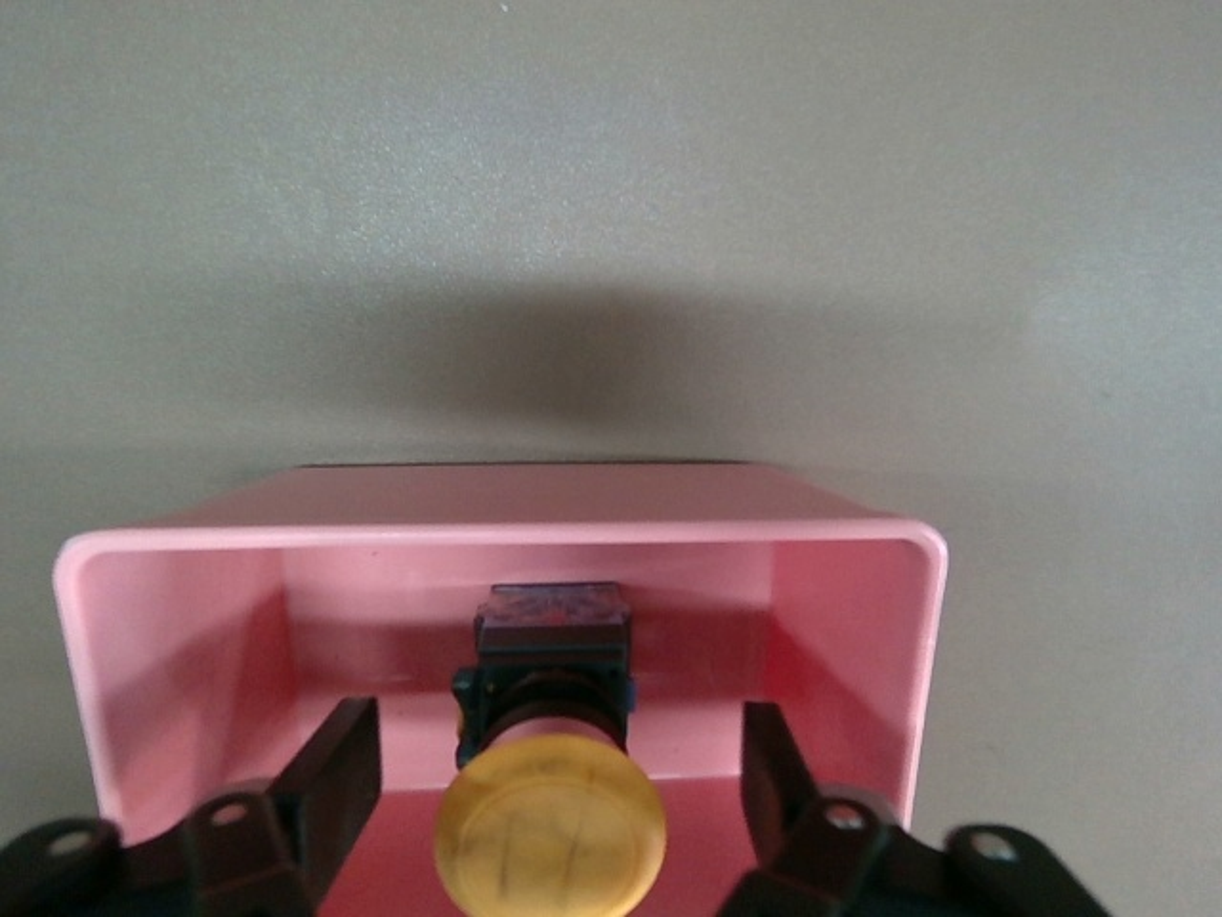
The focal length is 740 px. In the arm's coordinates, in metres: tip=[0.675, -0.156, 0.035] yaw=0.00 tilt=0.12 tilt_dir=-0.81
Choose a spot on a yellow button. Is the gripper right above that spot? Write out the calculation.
Yellow button: at (548, 822)
Going straight down, the gripper lands at: (567, 730)
Offset right in the image ≈ -0.004 m
Offset up in the image ≈ 0.012 m (measured in the arm's xy plane; from this camera angle, the point appears below the landing spot)
Image right, in the arm's axes = (cos(yaw), sin(yaw)) = (cos(0.00), sin(0.00)) = (1.000, 0.000)
Image up, in the arm's axes = (-sin(yaw), cos(yaw)) = (0.000, 1.000)
Move = offset right × image right + offset up × image up = -0.004 × (1.000, 0.000) + 0.012 × (0.000, 1.000) = (-0.004, 0.012) m
Target = tip + move = (0.675, -0.156) + (-0.004, 0.012) = (0.671, -0.144) m
Distance to move = √((-0.004)² + 0.012²) = 0.013 m
Lined up (within 0.02 m)? 0.013 < 0.02, so yes
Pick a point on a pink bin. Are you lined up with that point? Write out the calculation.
Pink bin: at (222, 619)
Going straight down, the gripper lands at: (567, 730)
Offset right in the image ≈ -0.072 m
Offset up in the image ≈ 0.029 m
Image right, in the arm's axes = (cos(yaw), sin(yaw)) = (cos(0.00), sin(0.00)) = (1.000, 0.000)
Image up, in the arm's axes = (-sin(yaw), cos(yaw)) = (0.000, 1.000)
Move = offset right × image right + offset up × image up = -0.072 × (1.000, 0.000) + 0.029 × (0.000, 1.000) = (-0.072, 0.029) m
Target = tip + move = (0.675, -0.156) + (-0.072, 0.029) = (0.603, -0.127) m
Distance to move = √((-0.072)² + 0.029²) = 0.078 m
Lined up (within 0.02 m)? 0.078 ≥ 0.02, so no
